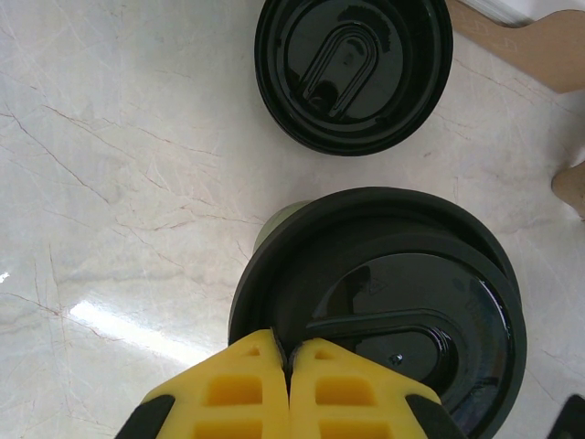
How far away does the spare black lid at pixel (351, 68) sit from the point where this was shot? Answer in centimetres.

17.6

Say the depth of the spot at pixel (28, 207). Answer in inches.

7.2

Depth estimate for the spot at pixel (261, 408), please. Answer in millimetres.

60

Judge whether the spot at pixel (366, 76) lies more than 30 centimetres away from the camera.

No

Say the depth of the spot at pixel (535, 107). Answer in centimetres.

21.6

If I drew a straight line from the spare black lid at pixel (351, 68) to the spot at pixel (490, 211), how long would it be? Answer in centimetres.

12.7

